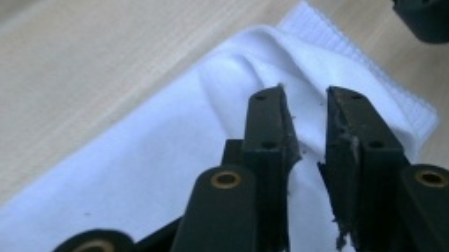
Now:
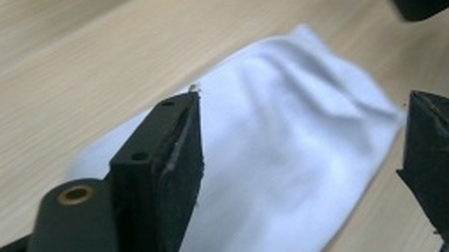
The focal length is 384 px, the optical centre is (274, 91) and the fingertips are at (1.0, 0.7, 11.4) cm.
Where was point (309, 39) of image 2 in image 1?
[310, 21]
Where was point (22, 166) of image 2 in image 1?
out of view
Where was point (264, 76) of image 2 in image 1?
[237, 86]
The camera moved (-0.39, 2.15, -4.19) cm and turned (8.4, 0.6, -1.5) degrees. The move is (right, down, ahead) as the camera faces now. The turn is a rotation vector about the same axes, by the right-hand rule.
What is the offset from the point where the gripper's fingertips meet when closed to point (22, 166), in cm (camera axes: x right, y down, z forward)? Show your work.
Same point in image 1: out of view, so can't triangulate
Depth ≈ 14.3 cm
Right of the camera = (x - centre x) × depth / focal length = (22 - 274) × 14.3 / 384 = -9.4 cm
Down from the camera = (y - centre y) × depth / focal length = (166 - 91) × 14.3 / 384 = 2.8 cm
From the fingertips = (right, down, depth) - fingertips = (-9.4, 2.8, 14.3) - (1.0, 0.7, 11.4) = (-10.4, 2.1, 2.9) cm
Between the fingers? no
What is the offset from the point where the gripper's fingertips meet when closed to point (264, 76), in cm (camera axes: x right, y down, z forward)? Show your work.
Same point in image 1: (237, 86)
Lens distortion: small
Corrected for the turn = (237, 86) rotated by (-8.4, -0.6, 1.5) degrees = (232, 142)
Shift in y = 142 - 76 = 66 px
Pixels from centre = 142 - 91 = 51 px
Depth = (focal length × move down - pixels from centre × move ahead) / shift = (384 × 2.15 - 51 × (-4.19)) / 66 = (825.6 - (-213.69)) / 66 = 1039.29 / 66 = 15.7 cm
Right of the camera = (x - centre x) × depth / focal length = (264 - 274) × 15.7 / 384 = -0.4 cm
Down from the camera = (y - centre y) × depth / focal length = (76 - 91) × 15.7 / 384 = -0.6 cm
From the fingertips = (right, down, depth) - fingertips = (-0.4, -0.6, 15.7) - (1.0, 0.7, 11.4) = (-1.4, -1.3, 4.3) cm
Between the fingers? no
